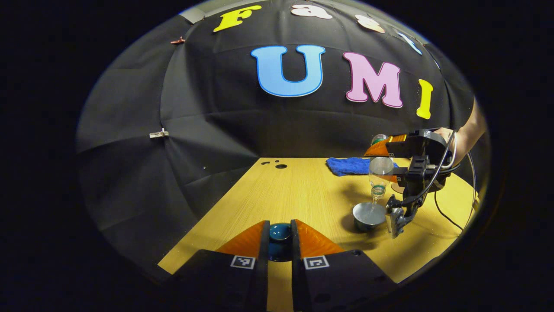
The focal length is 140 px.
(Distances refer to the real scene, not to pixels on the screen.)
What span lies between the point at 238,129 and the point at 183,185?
16.57 inches

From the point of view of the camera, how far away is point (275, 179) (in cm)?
50.9

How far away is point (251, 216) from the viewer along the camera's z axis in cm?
29.9

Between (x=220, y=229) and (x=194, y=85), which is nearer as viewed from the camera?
(x=220, y=229)

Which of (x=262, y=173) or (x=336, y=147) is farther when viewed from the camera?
(x=336, y=147)

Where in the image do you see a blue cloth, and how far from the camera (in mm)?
(348, 164), 549 mm

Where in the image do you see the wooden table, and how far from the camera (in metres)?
(285, 190), 0.423 metres

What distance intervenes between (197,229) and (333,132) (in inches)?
26.79

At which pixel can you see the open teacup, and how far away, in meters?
(368, 215), 0.215 meters

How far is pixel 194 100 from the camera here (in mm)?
537

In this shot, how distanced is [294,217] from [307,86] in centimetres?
56.9

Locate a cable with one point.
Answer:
(446, 216)

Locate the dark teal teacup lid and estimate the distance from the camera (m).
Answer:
(279, 232), 0.116 m

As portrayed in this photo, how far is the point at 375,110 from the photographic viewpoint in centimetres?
52.2

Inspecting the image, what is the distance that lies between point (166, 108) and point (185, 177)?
388mm

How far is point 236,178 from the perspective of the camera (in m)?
0.747

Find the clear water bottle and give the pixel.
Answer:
(379,171)

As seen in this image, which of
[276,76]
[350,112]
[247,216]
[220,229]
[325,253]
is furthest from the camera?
[350,112]

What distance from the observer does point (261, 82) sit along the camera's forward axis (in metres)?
0.518

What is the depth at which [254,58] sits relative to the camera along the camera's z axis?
457 millimetres

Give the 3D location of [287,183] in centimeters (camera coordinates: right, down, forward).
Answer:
(3.5, 10.1, 47.2)

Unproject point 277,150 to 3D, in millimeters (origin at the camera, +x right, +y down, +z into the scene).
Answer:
(0, -47, 715)

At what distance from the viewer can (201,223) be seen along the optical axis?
259mm
